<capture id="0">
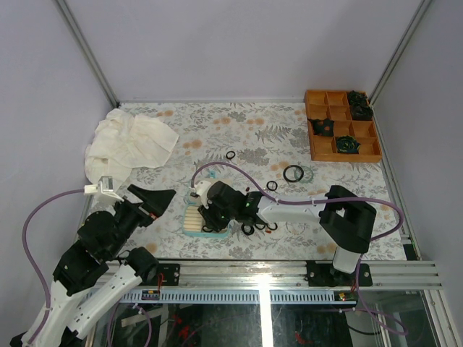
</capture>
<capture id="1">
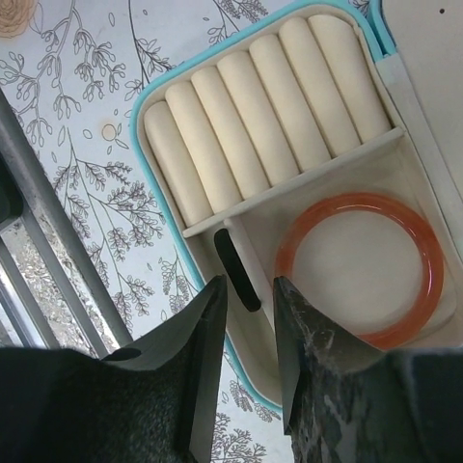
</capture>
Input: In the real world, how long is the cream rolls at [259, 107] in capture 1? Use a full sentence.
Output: Measured end to end, the cream rolls at [259, 107] in capture 1 is approximately 5.8 cm.
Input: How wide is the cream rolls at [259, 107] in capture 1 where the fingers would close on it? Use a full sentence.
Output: The true width of the cream rolls at [259, 107] in capture 1 is 1.3 cm.
